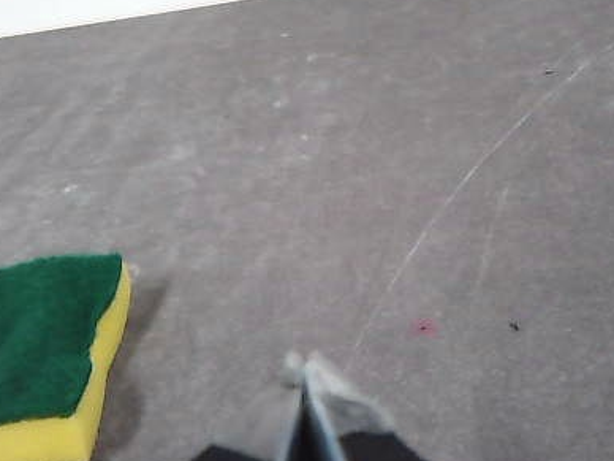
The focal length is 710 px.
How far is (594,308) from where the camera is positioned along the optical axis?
11.66 inches

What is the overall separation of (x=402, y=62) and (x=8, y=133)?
0.315m

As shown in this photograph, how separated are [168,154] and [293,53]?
0.175 meters

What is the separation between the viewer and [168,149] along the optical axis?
0.495 meters

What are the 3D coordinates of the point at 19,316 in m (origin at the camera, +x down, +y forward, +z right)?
(0.036, 0.300, -0.121)

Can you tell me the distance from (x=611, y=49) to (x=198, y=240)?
316 mm

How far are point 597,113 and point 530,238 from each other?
0.433 feet

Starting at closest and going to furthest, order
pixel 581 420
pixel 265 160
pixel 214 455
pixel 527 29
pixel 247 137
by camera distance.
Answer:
pixel 214 455, pixel 581 420, pixel 265 160, pixel 247 137, pixel 527 29

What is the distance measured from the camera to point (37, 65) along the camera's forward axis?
70.5 cm

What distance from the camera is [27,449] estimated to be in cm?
25.6

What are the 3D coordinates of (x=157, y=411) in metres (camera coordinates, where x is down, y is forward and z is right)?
(0.074, 0.292, -0.061)

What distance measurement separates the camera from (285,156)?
0.455 metres

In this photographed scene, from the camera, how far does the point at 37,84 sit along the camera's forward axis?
0.654 m

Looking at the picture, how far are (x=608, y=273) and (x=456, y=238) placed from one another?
71 mm

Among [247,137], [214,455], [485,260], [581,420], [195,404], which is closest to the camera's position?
[214,455]

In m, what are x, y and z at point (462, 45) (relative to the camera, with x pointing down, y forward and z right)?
(-0.143, 0.553, 0.120)

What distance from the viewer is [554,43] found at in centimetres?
52.4

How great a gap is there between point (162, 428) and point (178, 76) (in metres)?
0.390

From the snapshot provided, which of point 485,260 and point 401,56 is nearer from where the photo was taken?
point 485,260

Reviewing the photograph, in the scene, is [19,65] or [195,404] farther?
[19,65]

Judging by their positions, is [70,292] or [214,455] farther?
[70,292]

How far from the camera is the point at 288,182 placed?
16.81 inches

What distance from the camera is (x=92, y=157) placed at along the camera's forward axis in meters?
0.505
